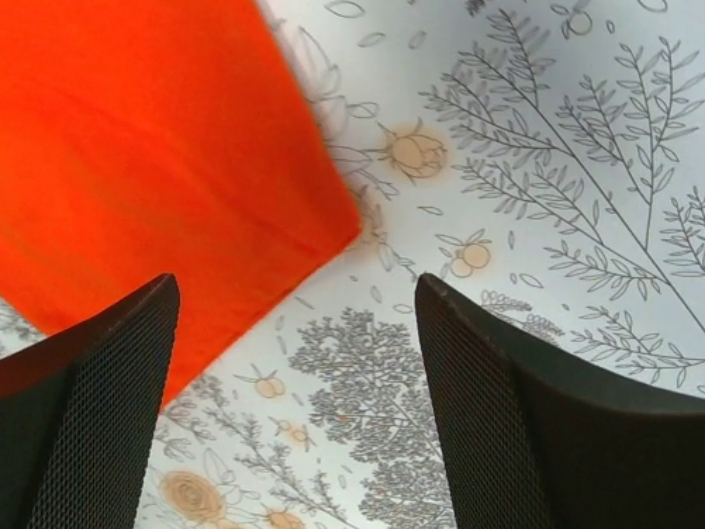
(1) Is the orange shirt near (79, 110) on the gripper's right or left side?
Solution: Left.
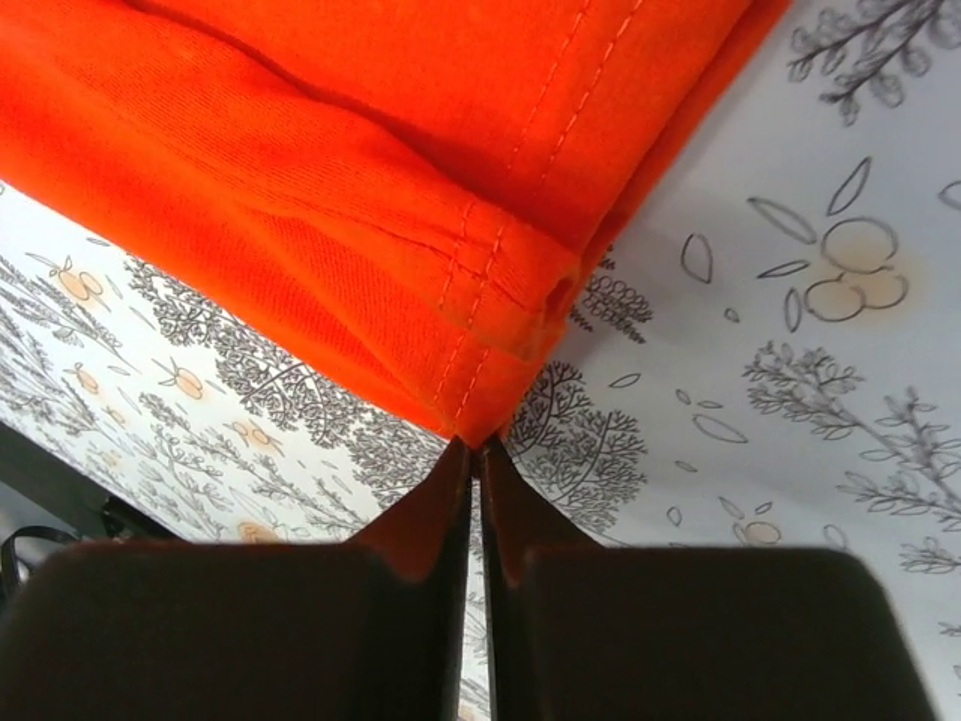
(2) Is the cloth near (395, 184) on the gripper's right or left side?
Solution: Left.
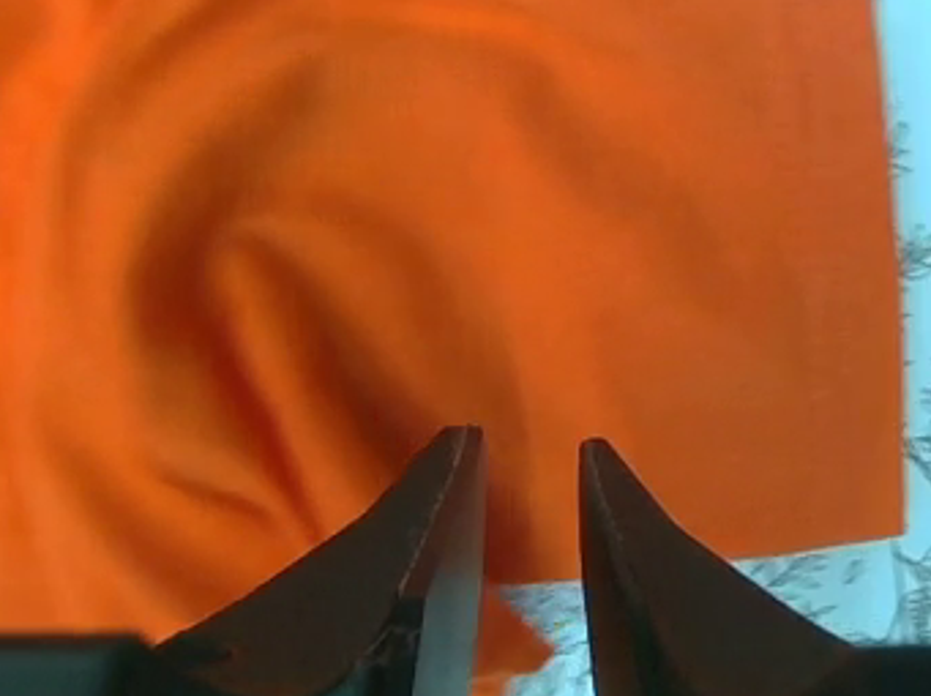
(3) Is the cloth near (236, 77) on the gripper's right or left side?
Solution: Left.
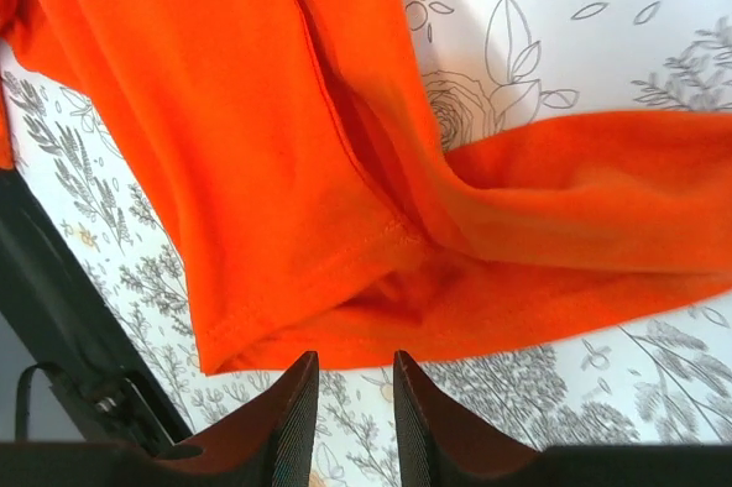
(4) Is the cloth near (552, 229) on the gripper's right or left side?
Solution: Right.
